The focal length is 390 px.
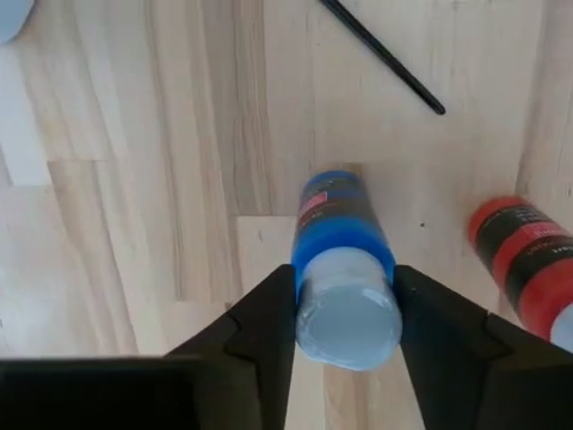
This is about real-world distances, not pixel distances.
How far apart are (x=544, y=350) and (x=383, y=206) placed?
0.423ft

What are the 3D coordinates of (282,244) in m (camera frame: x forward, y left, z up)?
(0.199, 0.002, -0.015)

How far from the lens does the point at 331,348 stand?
0.309 feet

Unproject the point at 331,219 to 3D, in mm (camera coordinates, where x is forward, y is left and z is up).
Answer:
(120, -14, -1)

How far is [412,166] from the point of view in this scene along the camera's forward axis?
0.17 m

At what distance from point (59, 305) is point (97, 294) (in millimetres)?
28

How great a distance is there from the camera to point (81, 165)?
0.20m

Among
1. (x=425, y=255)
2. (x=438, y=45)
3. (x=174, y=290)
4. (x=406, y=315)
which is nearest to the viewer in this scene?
(x=406, y=315)

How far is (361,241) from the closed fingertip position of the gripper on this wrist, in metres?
0.01

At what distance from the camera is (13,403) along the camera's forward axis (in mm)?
37

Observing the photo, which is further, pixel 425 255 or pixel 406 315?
pixel 425 255

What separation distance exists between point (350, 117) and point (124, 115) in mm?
107

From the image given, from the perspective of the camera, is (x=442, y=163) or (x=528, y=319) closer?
(x=528, y=319)

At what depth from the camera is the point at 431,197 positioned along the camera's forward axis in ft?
0.59

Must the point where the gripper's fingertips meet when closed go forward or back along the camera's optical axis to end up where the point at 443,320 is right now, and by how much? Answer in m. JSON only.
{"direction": "back", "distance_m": 0.038}

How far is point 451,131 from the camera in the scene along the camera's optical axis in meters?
0.17

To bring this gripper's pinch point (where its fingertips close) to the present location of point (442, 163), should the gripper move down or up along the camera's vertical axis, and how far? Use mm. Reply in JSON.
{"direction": "up", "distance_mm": 44}

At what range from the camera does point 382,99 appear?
0.17 metres

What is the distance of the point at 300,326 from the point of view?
3.70 inches

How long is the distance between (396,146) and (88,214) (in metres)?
0.16

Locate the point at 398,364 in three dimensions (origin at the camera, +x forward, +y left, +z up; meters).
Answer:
(0.214, -0.063, -0.085)

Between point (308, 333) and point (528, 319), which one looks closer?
point (308, 333)

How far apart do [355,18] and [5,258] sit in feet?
0.75

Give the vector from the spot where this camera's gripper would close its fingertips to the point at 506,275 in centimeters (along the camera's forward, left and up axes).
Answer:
(2.8, -6.4, -0.2)

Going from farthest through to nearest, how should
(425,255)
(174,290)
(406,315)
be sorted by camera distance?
(174,290) → (425,255) → (406,315)

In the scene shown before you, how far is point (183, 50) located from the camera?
174mm

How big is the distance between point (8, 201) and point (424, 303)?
8.87 inches
